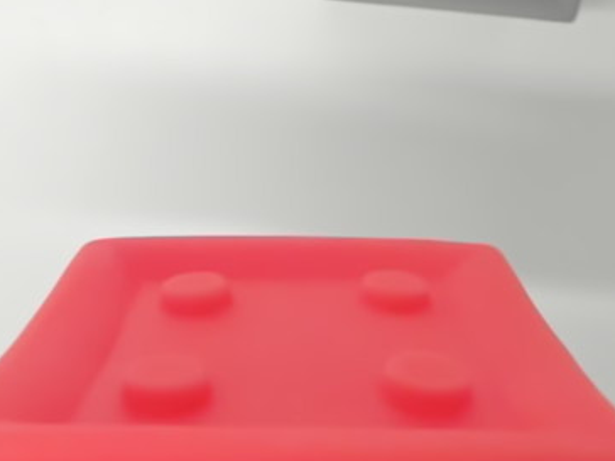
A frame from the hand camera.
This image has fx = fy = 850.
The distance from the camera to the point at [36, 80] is 24.0 cm.
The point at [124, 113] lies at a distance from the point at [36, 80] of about 2.6 cm.
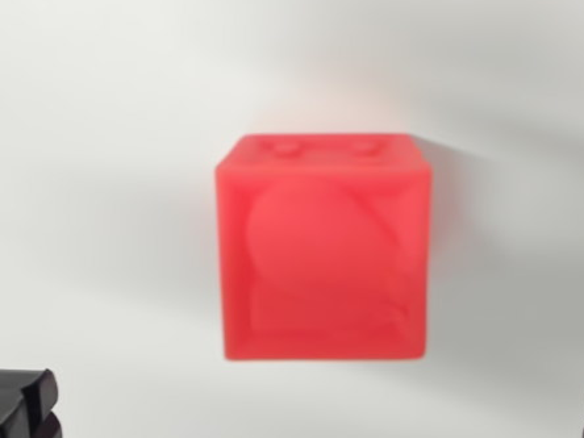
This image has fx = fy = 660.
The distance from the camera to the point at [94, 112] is 21.5 cm.
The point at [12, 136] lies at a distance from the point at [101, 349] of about 7.8 cm.
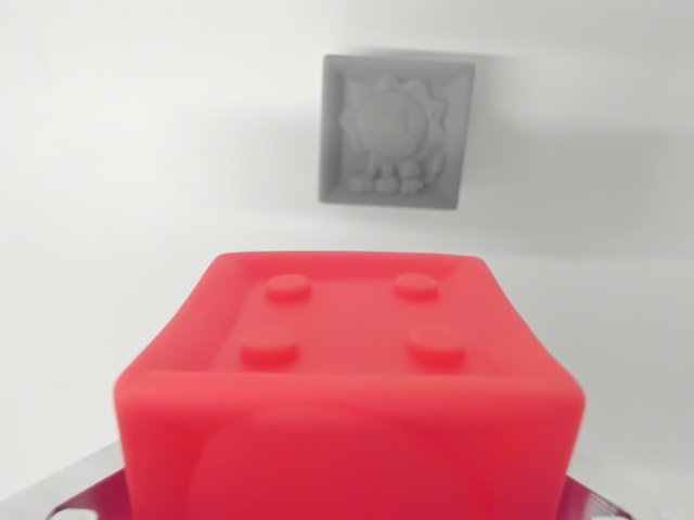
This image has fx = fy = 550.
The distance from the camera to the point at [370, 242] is 27.0 cm.
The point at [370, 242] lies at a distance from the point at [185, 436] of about 20.6 cm.
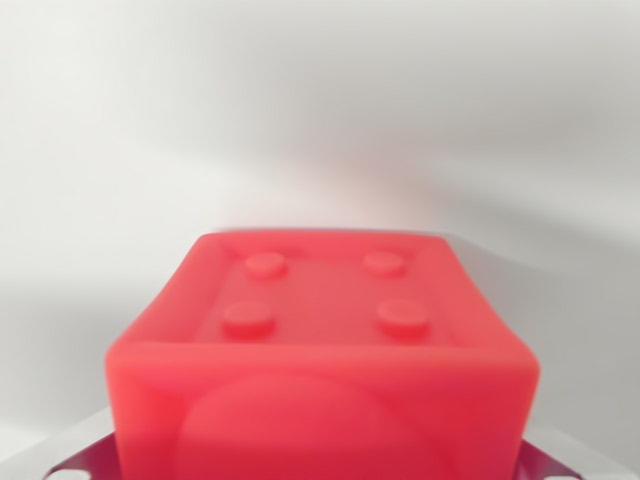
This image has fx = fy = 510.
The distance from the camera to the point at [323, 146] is 11.1 cm.
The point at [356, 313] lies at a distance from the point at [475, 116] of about 5.6 cm.
